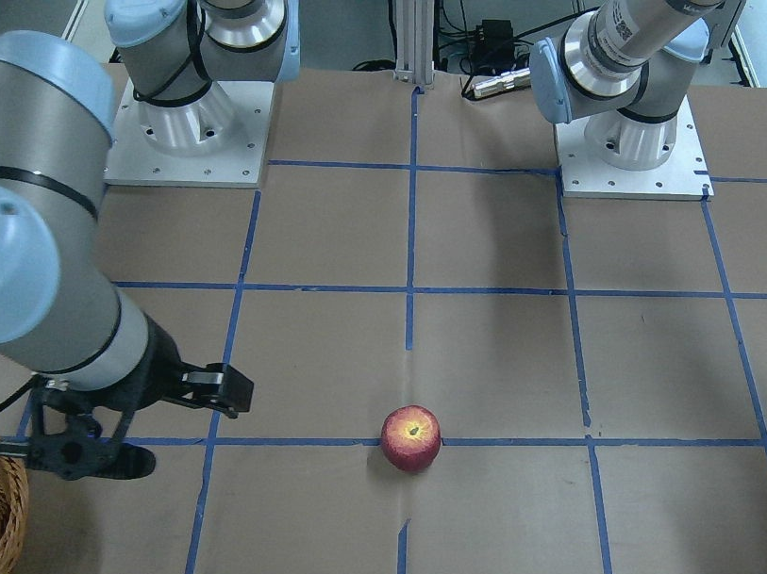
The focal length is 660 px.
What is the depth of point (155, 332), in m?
0.481
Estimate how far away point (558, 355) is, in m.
0.931
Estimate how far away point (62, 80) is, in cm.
39.1
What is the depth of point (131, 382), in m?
0.468
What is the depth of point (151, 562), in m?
0.766
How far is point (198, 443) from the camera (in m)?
0.837
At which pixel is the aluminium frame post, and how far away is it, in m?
(414, 21), 1.092 m
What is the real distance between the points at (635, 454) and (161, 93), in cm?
85.4
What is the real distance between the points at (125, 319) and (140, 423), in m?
0.471
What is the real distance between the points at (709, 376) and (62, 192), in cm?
80.9
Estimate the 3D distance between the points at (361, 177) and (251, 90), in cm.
27.1
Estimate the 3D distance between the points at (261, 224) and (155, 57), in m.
0.266
